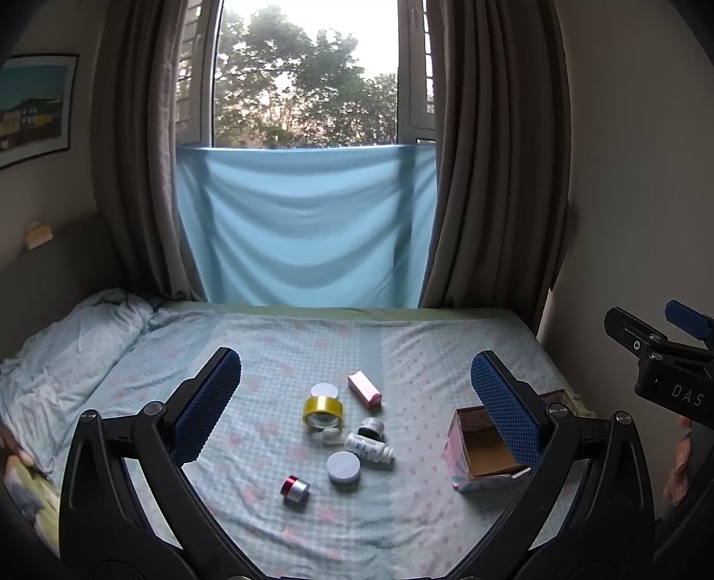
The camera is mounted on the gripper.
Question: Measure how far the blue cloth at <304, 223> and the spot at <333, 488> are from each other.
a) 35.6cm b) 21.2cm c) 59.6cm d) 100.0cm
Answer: d

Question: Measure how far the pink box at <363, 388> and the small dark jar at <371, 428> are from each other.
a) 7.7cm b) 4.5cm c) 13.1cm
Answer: c

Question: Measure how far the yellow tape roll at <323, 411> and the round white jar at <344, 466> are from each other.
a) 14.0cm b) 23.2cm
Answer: a

